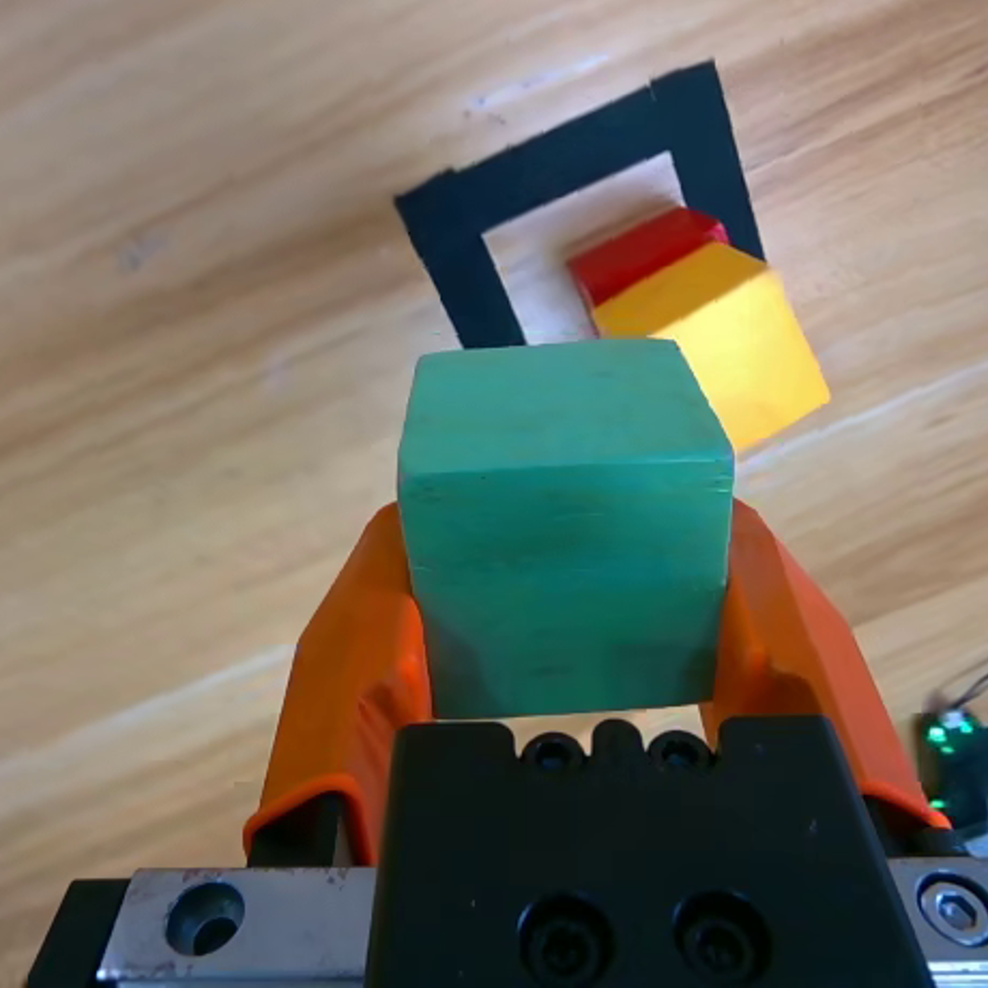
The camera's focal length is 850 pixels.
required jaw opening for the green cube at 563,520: 1.6 inches
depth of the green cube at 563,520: 4.0 inches
